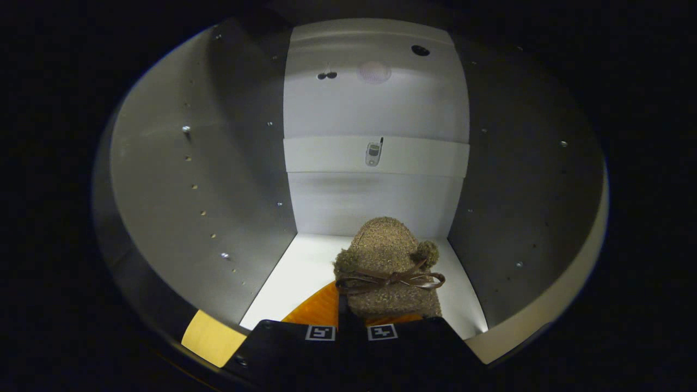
Which one's further back, the spot at (224,161) or the spot at (330,255)? The spot at (330,255)
How do the spot at (448,227) and the shoe cabinet near (305,266) compare, which is closer to the camera? The shoe cabinet near (305,266)
Which is the more faraway one, the spot at (271,312) or the spot at (389,172)? The spot at (389,172)
Please report the distance between the lens and the spot at (353,194). A rough figure will do. 313mm
How far is the spot at (506,220) from me, looking through this camera? A rough figure will do. 160mm
